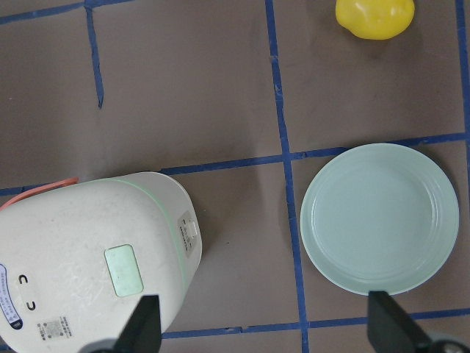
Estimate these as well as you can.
**Estimate depth: the button.
A) 17.2 cm B) 30.0 cm**
B) 30.0 cm

**Determine the physical width of the button.**
2.6 cm

**I'd like the real length of the button, please.
A) 13.7 cm B) 4.5 cm C) 7.8 cm**
B) 4.5 cm

